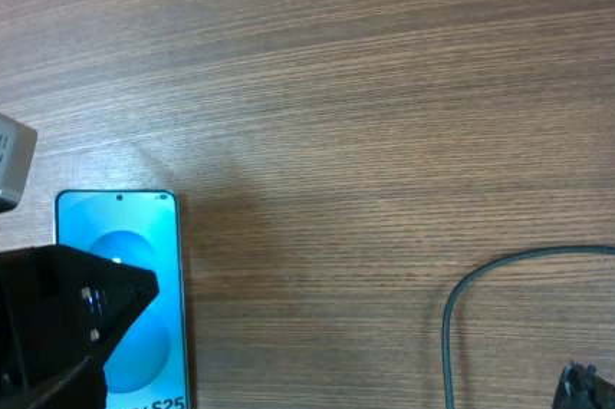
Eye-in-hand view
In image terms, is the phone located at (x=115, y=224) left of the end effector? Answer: Yes.
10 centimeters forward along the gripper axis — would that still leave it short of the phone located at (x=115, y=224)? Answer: Yes.
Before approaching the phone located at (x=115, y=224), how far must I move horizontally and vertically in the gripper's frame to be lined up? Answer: 12.6 centimeters to the left and 4.6 centimeters down.
